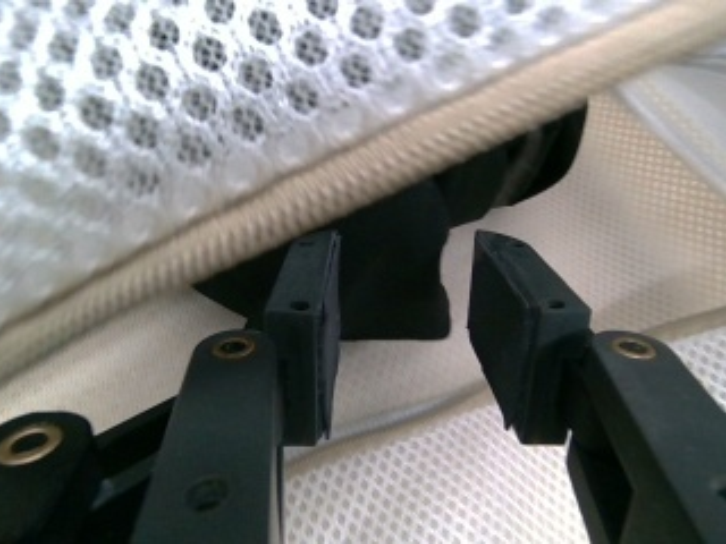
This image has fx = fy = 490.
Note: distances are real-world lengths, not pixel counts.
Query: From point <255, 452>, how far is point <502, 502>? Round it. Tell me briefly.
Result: 5 inches or so.
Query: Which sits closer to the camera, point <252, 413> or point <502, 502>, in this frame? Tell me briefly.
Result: Point <252, 413> is closer.
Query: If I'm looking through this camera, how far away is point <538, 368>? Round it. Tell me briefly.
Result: 3 inches or so.
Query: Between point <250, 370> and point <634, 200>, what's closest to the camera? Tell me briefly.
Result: The closer one is point <250, 370>.
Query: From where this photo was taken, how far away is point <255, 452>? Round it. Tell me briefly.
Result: Roughly 2 inches from the viewpoint.
